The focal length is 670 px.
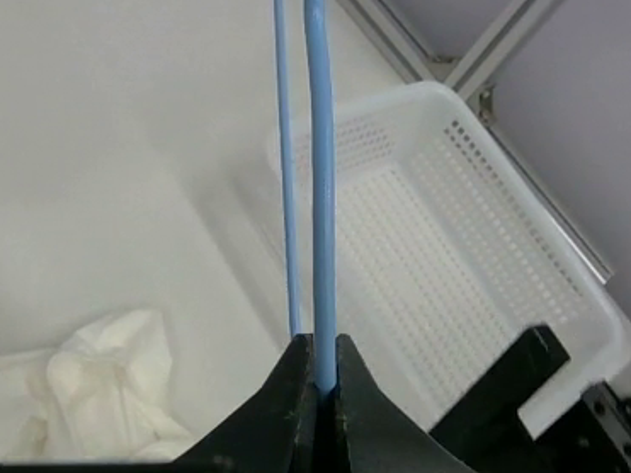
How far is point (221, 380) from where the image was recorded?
23.13 inches

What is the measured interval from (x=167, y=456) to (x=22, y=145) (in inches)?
12.73

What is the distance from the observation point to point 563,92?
80.7 centimetres

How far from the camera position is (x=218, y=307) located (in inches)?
24.47

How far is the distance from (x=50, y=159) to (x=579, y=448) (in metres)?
0.53

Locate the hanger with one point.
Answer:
(322, 164)

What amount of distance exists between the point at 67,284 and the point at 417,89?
408mm

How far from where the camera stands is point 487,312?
743 mm

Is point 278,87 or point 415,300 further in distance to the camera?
point 278,87

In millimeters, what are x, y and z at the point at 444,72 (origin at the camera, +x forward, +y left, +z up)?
(846, -163, 206)

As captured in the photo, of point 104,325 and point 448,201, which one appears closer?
point 104,325

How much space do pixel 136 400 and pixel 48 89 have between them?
0.34 m

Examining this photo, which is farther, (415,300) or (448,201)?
(448,201)

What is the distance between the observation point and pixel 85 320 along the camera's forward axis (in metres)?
0.57

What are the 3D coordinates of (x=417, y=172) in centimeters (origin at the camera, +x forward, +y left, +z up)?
(78.7, -12.0, 7.4)

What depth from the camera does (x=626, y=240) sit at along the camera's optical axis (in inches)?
32.14

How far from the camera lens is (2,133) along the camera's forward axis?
0.62 meters

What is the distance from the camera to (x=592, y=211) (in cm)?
83.8
